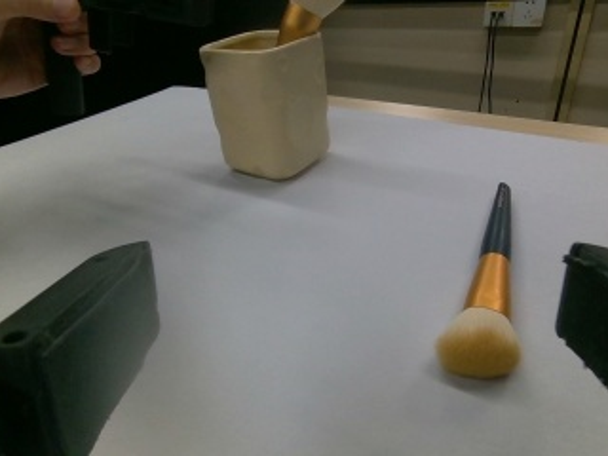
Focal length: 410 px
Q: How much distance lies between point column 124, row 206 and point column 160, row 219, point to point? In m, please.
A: 0.047 metres
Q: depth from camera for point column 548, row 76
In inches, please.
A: 49.3 inches
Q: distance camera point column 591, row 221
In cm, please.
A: 26.5 centimetres
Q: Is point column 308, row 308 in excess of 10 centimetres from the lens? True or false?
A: true
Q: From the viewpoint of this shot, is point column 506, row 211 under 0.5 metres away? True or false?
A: true
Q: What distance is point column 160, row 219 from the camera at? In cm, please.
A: 32.8 centimetres
